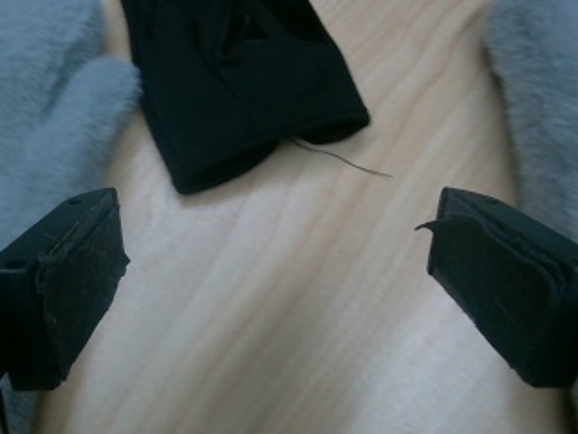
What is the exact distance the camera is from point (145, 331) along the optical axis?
0.465 feet

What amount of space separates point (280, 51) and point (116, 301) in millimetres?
131

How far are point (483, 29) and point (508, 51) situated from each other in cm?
2.3

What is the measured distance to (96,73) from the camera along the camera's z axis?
0.16m

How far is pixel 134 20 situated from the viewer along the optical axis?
0.20 metres

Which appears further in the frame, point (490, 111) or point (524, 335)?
point (490, 111)

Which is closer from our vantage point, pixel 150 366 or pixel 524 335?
pixel 524 335

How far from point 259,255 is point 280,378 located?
47 millimetres

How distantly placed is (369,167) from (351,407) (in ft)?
0.33

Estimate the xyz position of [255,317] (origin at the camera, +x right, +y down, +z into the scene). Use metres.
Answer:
(-0.013, 0.038, 0.148)

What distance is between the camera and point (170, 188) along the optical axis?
16.7 cm

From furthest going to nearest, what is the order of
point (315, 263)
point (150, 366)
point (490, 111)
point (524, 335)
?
point (490, 111) > point (315, 263) > point (150, 366) > point (524, 335)

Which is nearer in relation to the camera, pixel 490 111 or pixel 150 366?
pixel 150 366

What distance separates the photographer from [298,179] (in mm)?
175

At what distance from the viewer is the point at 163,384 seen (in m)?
0.14

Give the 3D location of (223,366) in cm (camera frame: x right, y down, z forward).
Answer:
(-2.4, 5.4, 14.0)

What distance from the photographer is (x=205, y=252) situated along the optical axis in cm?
15.7

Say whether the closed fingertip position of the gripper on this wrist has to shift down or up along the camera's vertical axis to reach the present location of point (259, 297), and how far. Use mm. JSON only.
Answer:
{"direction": "down", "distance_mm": 29}

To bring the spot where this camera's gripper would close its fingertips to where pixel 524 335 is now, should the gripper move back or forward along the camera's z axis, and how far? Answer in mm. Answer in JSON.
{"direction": "back", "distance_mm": 39}

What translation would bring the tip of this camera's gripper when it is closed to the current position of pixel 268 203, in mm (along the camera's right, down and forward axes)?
(-8, -8, 57)

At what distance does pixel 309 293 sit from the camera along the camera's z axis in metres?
0.15

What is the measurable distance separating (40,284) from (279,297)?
100mm

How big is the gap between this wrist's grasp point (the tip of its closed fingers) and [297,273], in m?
0.05

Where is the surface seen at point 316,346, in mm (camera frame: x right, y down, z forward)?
(10, 48, 146)

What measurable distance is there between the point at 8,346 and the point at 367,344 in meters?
0.12

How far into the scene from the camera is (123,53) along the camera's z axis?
19.7 centimetres

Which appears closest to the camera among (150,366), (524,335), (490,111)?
(524,335)
